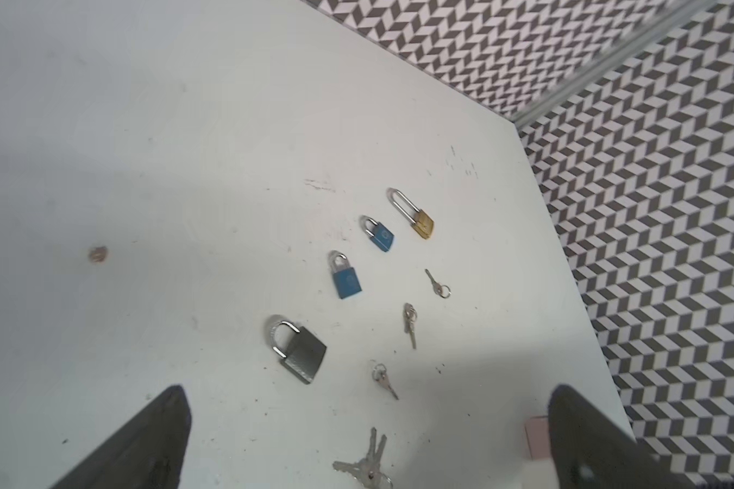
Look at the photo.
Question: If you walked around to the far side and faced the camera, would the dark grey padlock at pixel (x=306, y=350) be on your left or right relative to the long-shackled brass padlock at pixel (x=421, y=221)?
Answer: Right.

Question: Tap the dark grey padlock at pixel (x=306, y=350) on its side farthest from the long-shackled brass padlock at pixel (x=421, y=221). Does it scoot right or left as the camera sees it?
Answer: Right.

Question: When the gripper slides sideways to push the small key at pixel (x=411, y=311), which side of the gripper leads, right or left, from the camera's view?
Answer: Right.

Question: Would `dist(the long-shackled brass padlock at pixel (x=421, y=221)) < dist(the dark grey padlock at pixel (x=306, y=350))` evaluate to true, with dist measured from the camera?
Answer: No.

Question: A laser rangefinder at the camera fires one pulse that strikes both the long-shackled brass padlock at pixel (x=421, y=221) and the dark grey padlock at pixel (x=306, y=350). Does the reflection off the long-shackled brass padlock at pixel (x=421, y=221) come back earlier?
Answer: No.

